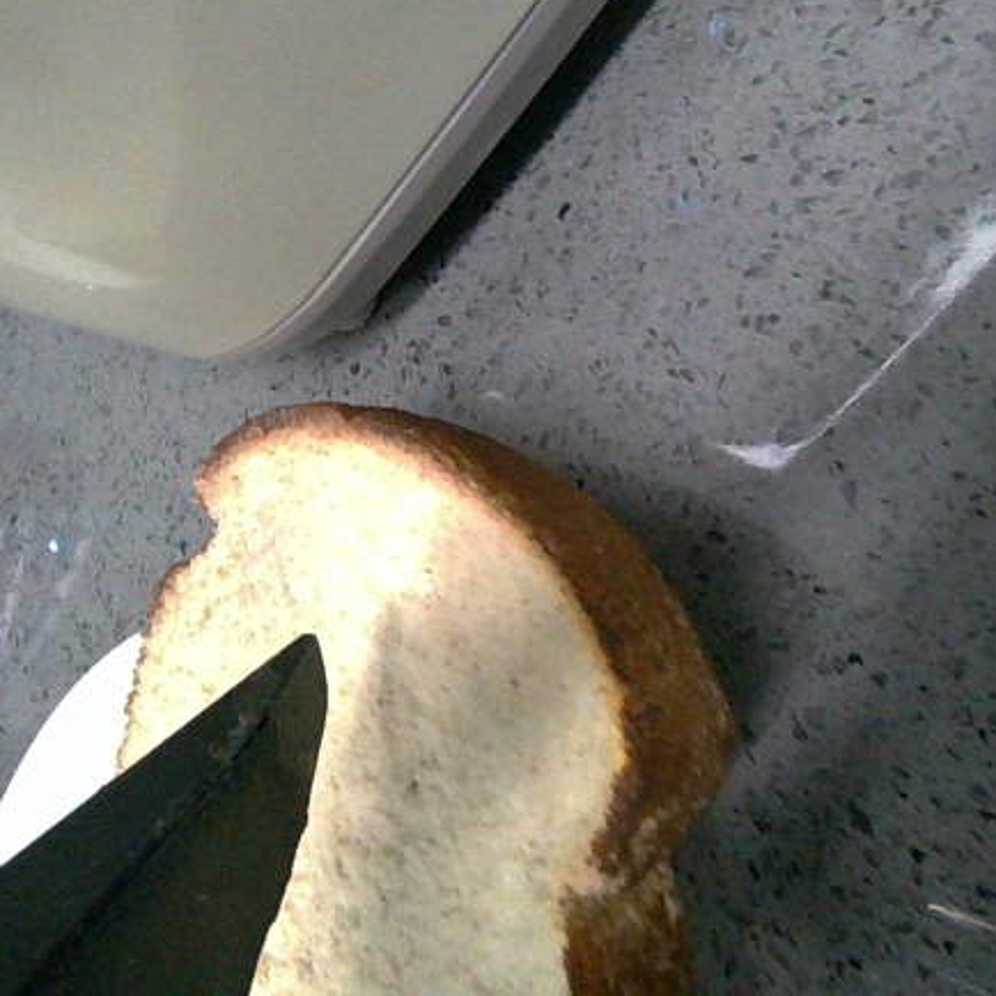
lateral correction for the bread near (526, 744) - left
